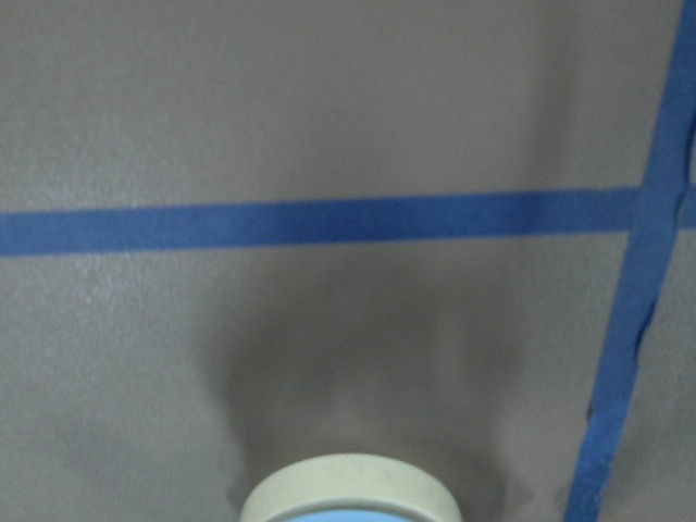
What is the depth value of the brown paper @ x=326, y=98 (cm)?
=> About 9.9 centimeters
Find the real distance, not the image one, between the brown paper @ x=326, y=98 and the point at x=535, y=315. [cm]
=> About 7.2 centimeters
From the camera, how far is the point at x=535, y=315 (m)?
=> About 0.123 meters
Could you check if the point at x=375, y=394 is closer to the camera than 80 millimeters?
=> No
